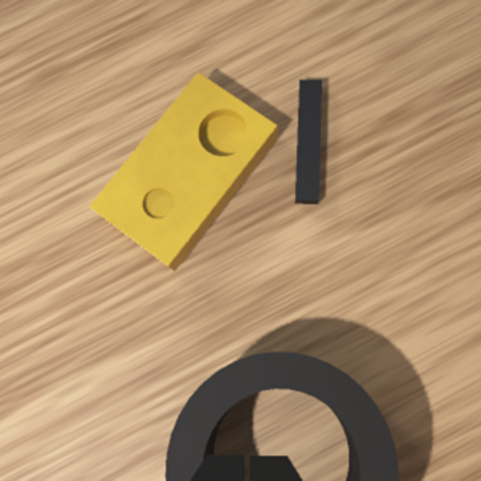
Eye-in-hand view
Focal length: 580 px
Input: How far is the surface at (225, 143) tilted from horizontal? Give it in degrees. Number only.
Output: 0
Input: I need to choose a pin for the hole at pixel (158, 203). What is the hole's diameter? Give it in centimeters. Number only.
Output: 2
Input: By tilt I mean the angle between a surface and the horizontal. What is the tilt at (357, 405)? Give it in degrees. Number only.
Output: 0
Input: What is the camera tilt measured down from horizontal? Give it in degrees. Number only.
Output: 77
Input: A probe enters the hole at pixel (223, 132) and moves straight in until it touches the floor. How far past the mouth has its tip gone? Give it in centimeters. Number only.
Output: 1
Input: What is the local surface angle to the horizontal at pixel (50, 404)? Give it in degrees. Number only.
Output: 0
